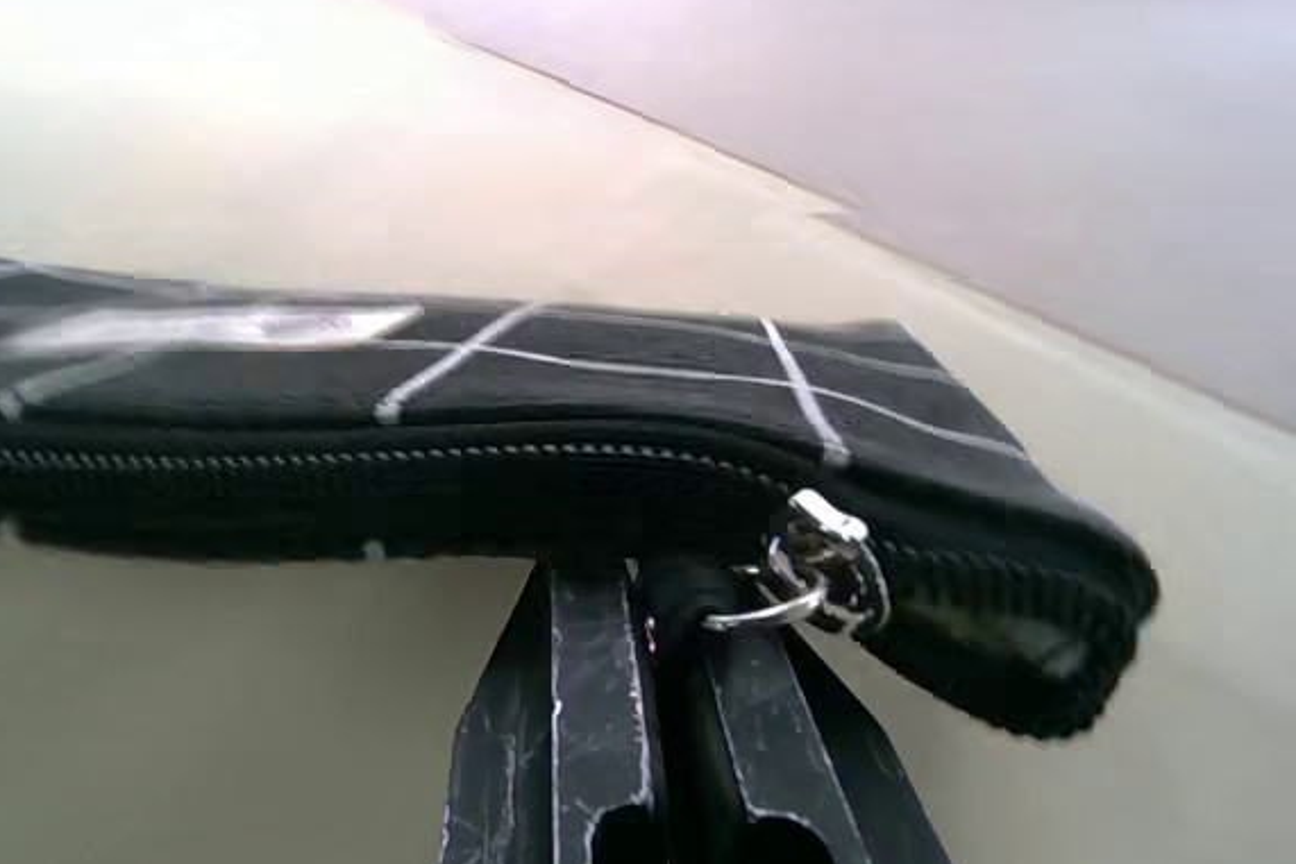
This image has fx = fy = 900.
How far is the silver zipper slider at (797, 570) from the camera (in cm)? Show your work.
True size ≈ 1.1 cm
Endpoints: (796, 623), (800, 491)
Size in pixels = √((800 - 796)² + (623 - 491)²) = 132 px
Distance from the camera = focal length · true size / size in pixels = 900 · 1.1 / 132 = 7.5 cm
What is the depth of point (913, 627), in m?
0.075
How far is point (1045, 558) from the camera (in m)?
0.074
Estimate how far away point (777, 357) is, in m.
0.108
